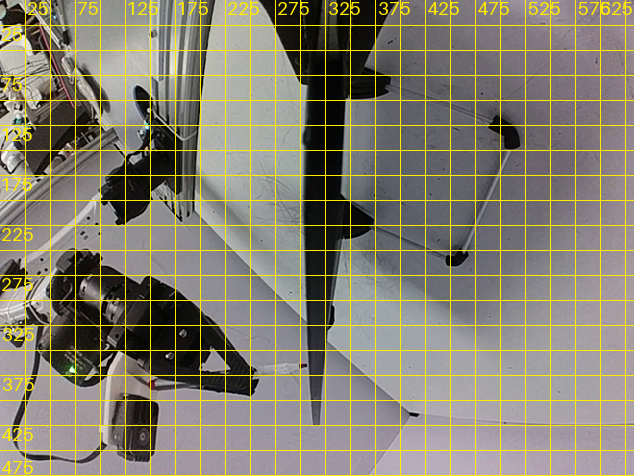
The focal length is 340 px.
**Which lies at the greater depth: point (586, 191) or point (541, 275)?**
point (541, 275)

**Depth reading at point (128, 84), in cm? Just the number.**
51.3

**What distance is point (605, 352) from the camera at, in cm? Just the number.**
25.5

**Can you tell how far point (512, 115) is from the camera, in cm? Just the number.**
19.2

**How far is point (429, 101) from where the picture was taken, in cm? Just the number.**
22.8

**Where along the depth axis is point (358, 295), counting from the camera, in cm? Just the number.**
50.7

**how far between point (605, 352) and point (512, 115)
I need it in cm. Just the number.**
26.7

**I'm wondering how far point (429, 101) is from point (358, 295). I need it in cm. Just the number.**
33.5

